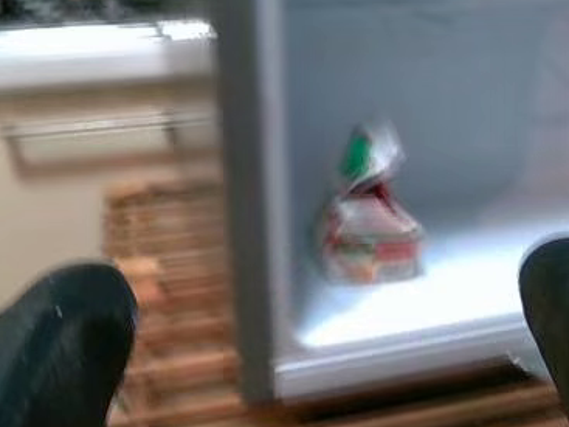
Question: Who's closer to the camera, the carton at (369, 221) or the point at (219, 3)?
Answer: the point at (219, 3)

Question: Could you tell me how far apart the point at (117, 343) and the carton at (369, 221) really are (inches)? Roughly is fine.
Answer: approx. 13 inches

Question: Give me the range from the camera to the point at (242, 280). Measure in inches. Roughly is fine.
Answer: approx. 13 inches

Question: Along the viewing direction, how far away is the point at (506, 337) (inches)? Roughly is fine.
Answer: approx. 16 inches

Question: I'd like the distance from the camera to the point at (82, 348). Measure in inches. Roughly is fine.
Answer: approx. 3 inches

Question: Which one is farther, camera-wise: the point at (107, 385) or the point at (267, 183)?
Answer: the point at (267, 183)

